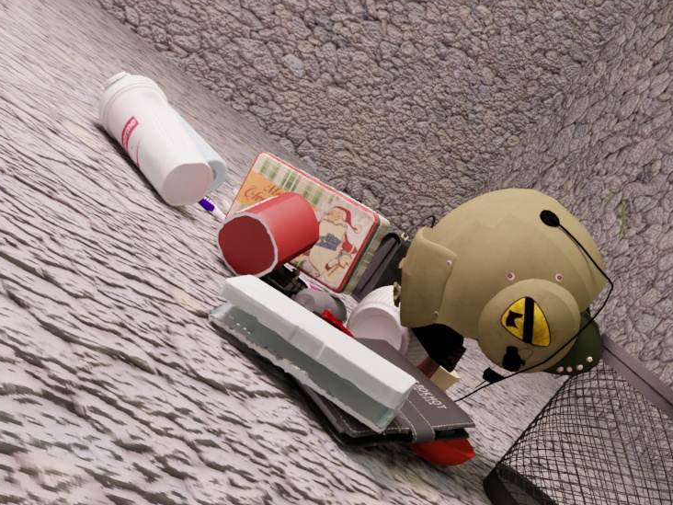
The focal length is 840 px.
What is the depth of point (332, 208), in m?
1.068
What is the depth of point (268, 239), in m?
0.986
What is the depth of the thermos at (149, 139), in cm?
111.7
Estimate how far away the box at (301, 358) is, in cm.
78.9
